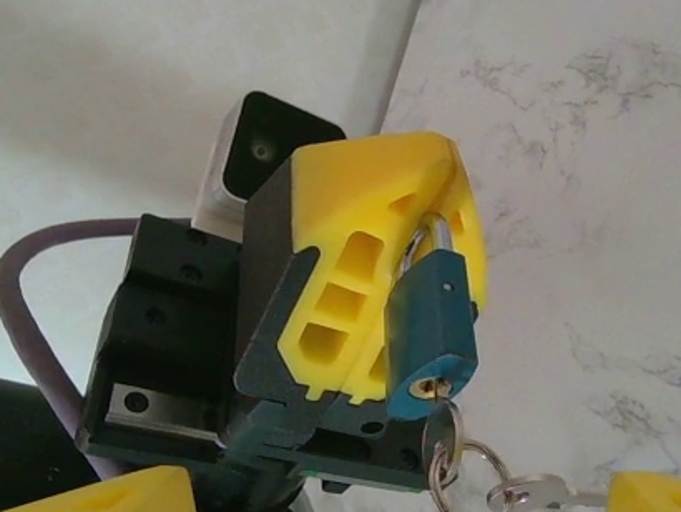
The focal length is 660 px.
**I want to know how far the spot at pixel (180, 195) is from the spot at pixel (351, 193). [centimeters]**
It comes to 54.8 centimeters.

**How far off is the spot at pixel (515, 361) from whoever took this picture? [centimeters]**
Depth: 33.8 centimeters.

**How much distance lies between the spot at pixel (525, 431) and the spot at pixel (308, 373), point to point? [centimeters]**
Just about 20.1 centimeters.

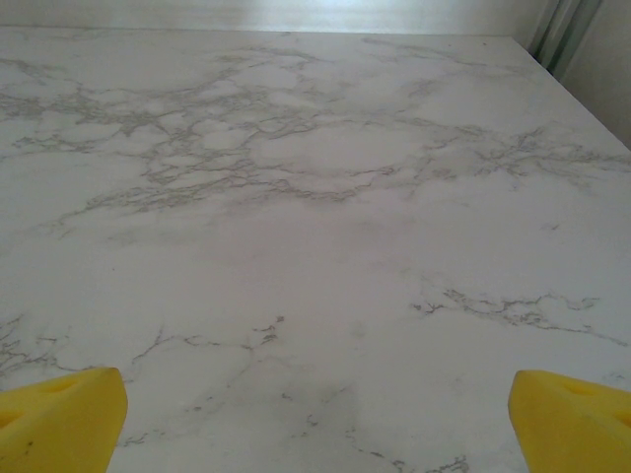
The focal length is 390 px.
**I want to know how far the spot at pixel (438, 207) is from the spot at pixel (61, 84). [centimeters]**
It comes to 31.1 centimeters.

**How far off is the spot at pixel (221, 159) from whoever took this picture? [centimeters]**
Depth: 25.9 centimeters.

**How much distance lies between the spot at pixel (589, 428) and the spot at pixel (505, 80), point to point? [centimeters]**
Just about 36.7 centimeters.

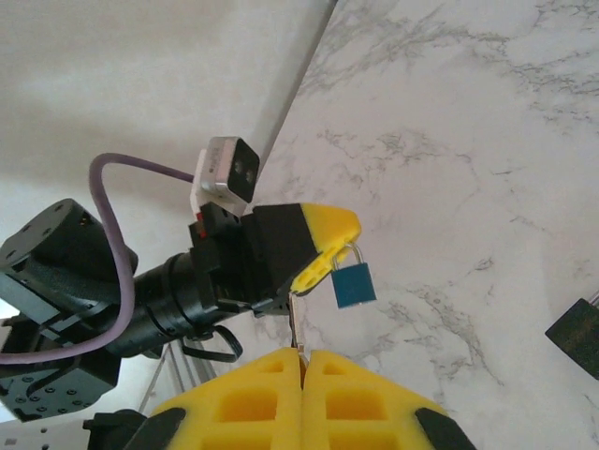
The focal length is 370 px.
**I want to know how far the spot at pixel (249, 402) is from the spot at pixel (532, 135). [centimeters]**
It comes to 28.1 centimeters.

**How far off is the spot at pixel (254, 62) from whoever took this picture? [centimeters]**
Depth: 68.7 centimeters.

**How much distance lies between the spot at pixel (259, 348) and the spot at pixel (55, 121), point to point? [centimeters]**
Just about 46.2 centimeters.

